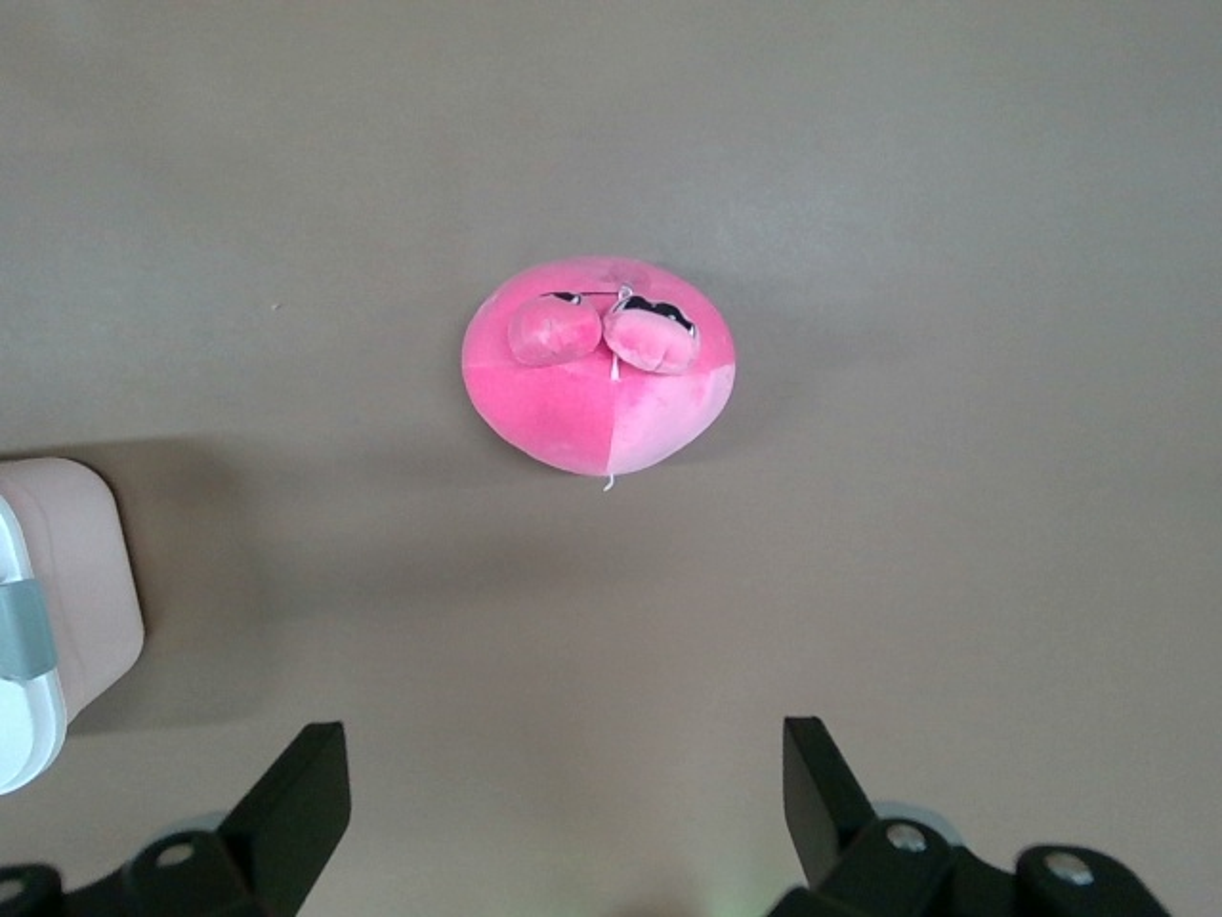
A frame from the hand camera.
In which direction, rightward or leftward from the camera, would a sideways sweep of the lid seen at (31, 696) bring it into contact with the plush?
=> Rightward.
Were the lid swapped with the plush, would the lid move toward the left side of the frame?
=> No.
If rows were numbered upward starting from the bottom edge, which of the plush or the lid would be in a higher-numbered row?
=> The plush.
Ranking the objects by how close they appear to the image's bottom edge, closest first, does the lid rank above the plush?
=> Yes.
